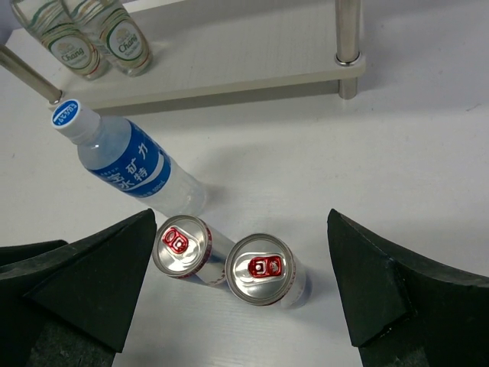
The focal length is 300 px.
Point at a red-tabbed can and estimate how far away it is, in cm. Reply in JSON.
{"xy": [265, 275], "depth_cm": 21.8}
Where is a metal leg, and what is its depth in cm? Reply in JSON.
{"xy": [347, 27], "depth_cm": 31.3}
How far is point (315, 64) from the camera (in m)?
0.369
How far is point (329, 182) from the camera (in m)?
0.371
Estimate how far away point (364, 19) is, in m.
0.460
